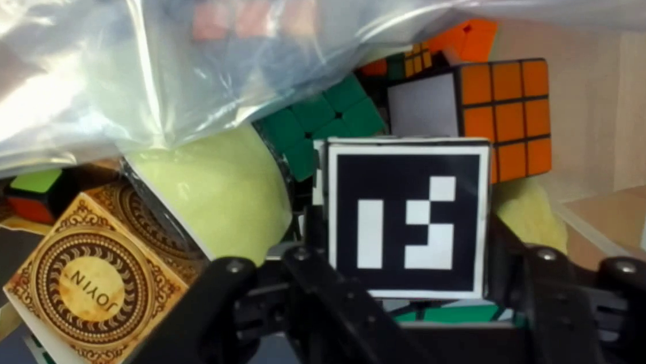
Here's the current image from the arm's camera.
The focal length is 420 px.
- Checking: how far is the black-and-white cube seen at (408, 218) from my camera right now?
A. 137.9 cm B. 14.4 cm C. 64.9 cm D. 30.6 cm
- B
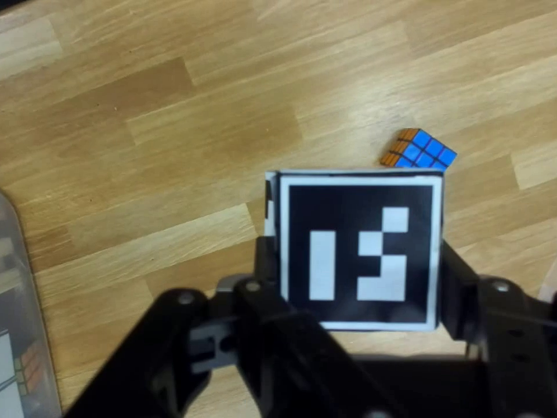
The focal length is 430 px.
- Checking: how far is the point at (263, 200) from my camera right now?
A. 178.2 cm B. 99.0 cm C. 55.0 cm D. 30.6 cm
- D
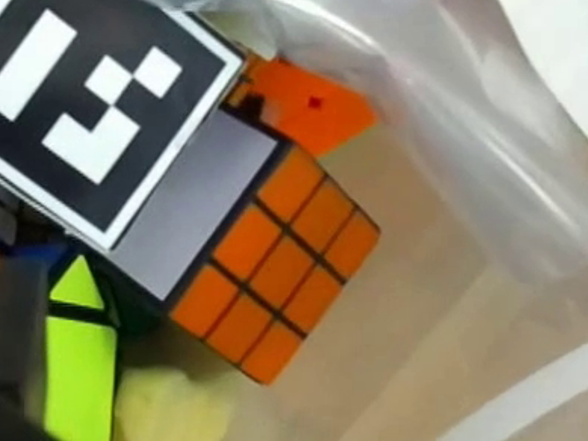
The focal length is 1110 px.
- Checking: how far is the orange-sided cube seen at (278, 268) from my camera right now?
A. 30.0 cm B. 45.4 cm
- A
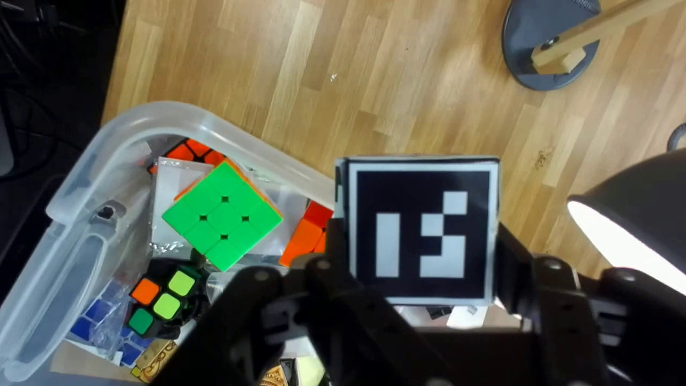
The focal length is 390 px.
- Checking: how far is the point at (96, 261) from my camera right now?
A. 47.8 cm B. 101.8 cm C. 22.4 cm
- C
